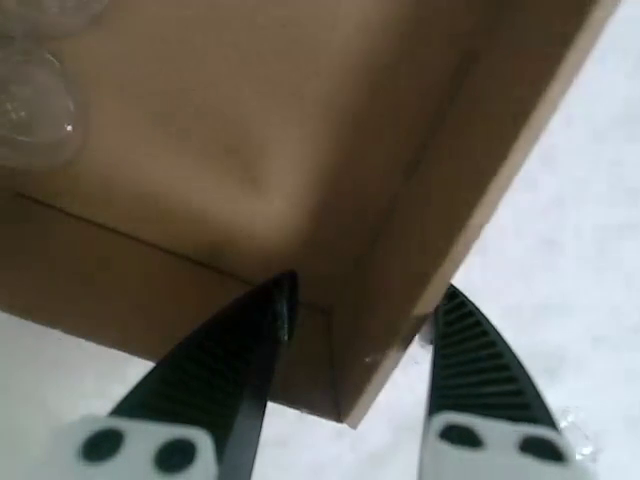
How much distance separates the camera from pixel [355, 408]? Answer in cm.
12
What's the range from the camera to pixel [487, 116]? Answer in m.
0.11
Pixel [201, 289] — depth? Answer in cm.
15
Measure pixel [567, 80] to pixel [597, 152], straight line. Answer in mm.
71
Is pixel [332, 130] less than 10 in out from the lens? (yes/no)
Yes.
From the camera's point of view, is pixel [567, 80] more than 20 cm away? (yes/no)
No.
